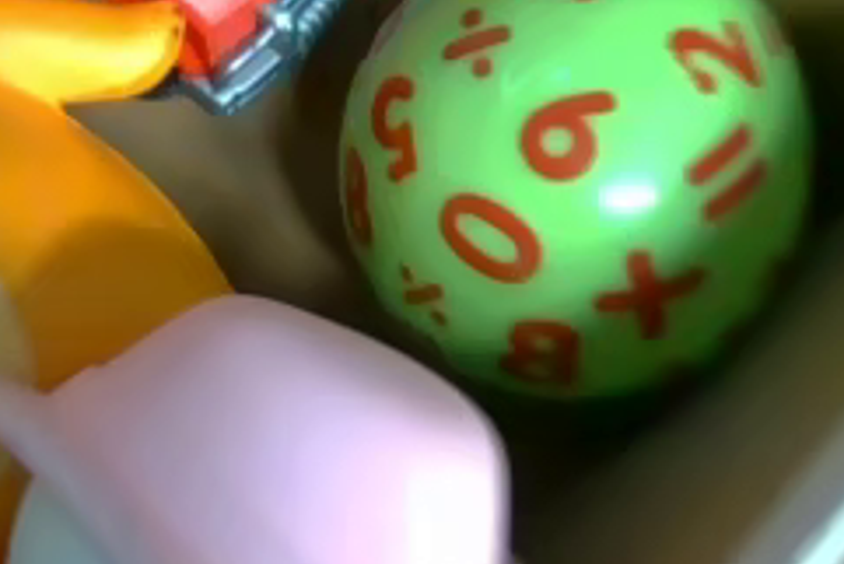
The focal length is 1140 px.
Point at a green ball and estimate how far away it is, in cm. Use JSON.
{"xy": [576, 169], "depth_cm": 14.0}
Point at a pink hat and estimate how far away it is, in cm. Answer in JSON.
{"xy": [271, 464], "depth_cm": 10.4}
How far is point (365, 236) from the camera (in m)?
0.164
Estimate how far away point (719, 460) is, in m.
0.132
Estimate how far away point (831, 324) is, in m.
0.136
